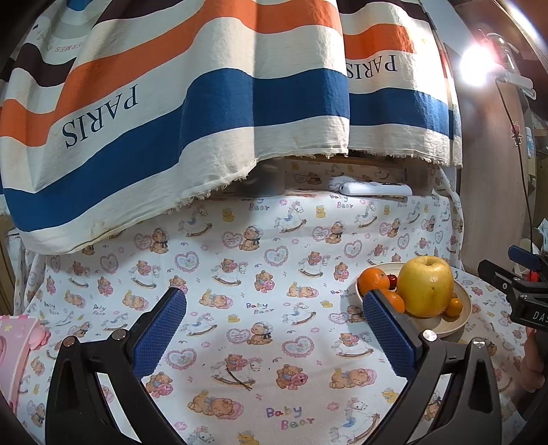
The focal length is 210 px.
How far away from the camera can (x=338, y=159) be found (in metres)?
0.439

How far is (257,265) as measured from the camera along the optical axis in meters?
0.313

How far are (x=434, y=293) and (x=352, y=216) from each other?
0.176 m

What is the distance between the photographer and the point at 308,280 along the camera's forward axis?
33.0 centimetres

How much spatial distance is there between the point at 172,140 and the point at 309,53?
0.196 m

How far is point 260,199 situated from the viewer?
0.292 m

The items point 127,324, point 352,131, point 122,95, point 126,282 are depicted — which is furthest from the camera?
point 352,131

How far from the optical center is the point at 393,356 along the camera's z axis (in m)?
0.065

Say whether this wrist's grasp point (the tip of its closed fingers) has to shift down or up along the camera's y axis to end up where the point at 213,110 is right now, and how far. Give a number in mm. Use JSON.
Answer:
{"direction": "up", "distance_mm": 140}

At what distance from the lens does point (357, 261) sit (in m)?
0.349

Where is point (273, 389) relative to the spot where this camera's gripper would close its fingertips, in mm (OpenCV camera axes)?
(1, 115, 23)

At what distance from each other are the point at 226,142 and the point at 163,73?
14.0 centimetres

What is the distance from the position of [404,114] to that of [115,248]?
0.493 m

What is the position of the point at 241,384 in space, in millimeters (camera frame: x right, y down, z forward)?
(-30, 148, 159)

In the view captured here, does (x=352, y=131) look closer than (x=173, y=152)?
No

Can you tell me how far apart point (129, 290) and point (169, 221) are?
13.5 cm

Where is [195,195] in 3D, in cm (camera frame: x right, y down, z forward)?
(-6.9, -3.0, 17.7)

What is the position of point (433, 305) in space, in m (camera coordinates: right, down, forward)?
(0.199, 0.096, 0.191)

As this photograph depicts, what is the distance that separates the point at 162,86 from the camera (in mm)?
177

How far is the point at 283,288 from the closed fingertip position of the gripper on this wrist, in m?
0.196

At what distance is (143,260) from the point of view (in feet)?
0.878

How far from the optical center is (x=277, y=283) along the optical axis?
1.046ft

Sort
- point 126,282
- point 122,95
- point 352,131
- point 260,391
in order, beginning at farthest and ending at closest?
point 352,131
point 126,282
point 122,95
point 260,391

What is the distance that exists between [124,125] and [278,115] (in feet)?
0.624

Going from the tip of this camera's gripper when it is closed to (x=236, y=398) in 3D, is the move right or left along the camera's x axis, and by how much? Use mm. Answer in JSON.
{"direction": "left", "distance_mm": 32}

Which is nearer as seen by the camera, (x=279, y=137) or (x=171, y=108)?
(x=171, y=108)

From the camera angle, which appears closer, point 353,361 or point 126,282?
point 353,361
